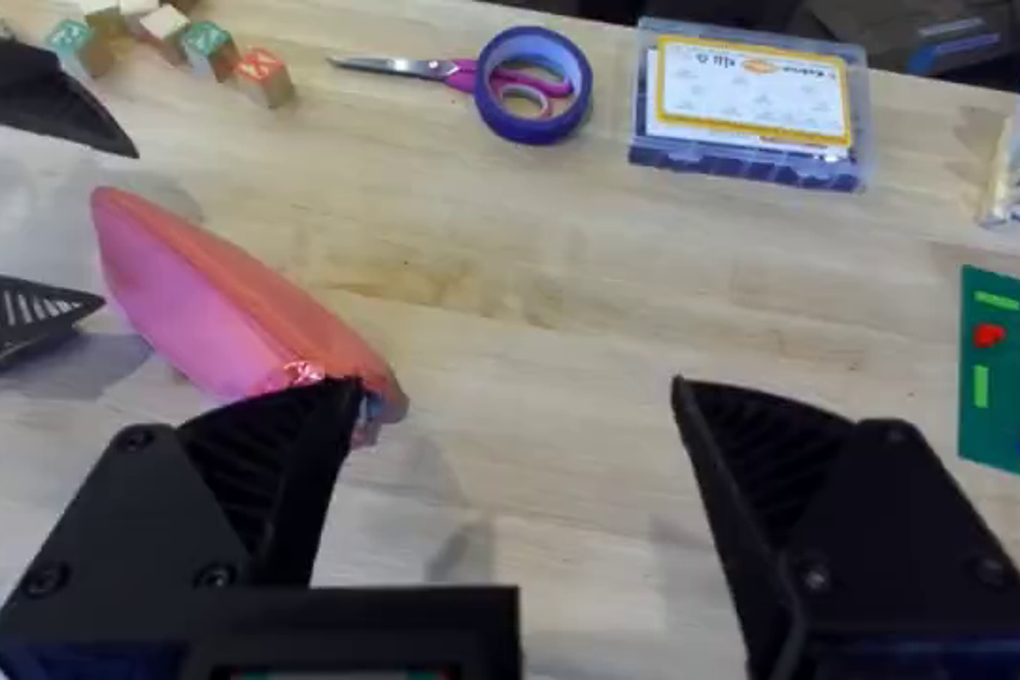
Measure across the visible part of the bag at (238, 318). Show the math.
Physical span ≈ 8.7 cm
Opposite edges: (196, 384), (271, 268)
Span in the image = √((271 - 196)² + (384 - 268)²) = 138 px
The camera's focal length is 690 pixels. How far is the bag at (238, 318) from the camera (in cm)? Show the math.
Distance from the camera = focal length × physical span / span in the image = 690 × 8.7 / 138 = 43.5 cm
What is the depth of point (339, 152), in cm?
56.0
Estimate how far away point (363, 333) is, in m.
0.497
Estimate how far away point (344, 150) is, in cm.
56.1
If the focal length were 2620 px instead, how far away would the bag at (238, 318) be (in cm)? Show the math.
Distance from the camera = focal length × physical span / span in the image = 2620 × 8.7 / 138 = 165.2 cm
